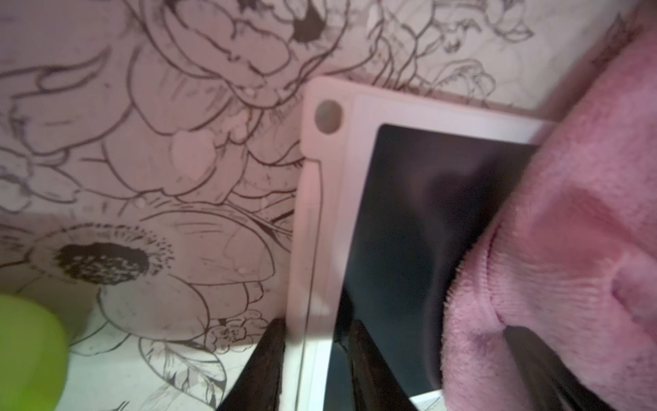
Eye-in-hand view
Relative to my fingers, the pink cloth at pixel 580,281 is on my right.
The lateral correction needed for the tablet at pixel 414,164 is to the right.
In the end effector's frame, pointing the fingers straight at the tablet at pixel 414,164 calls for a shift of 3.1 centimetres to the right and 6.4 centimetres up.
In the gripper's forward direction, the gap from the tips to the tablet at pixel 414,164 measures 1.0 centimetres.
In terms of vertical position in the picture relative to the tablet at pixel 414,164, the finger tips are further down.
